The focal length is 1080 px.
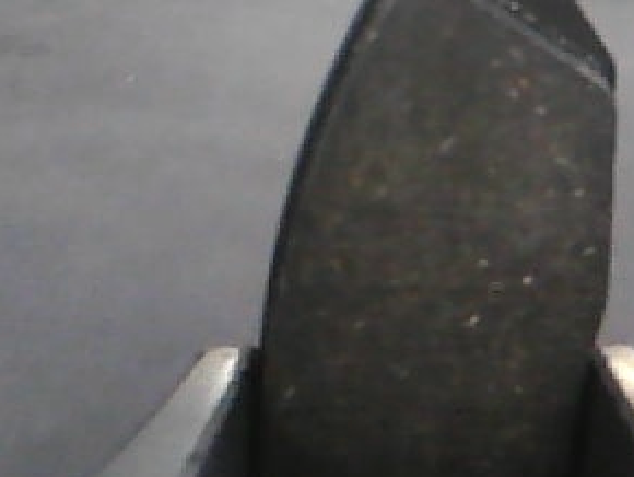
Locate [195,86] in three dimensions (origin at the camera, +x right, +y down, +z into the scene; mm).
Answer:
(-92, -116, 827)

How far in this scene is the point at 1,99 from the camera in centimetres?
81.4

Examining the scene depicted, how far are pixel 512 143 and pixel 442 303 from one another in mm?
20

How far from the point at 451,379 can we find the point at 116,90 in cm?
73.0

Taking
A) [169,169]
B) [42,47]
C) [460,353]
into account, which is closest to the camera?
[460,353]

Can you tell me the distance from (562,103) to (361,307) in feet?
0.106

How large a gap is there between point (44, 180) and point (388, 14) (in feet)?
2.046

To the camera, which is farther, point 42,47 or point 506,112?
point 42,47

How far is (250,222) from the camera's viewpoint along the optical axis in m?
0.658

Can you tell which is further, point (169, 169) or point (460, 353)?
point (169, 169)

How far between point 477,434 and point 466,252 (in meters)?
0.022

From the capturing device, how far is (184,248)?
636mm

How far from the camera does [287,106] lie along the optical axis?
0.793 meters

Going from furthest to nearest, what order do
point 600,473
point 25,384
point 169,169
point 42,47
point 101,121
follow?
point 42,47, point 101,121, point 169,169, point 25,384, point 600,473

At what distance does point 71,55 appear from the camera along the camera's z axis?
2.894 ft

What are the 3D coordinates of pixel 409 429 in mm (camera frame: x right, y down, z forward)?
(11, 22, 126)

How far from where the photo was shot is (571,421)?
14.3 centimetres

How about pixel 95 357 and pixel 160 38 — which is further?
pixel 160 38

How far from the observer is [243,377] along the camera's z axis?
0.109 m

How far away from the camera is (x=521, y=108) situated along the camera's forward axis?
118 mm

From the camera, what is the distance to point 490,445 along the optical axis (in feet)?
0.417

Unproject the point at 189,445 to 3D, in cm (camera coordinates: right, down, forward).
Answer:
(-1.1, 1.8, 9.6)

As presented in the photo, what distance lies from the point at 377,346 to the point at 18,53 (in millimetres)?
822
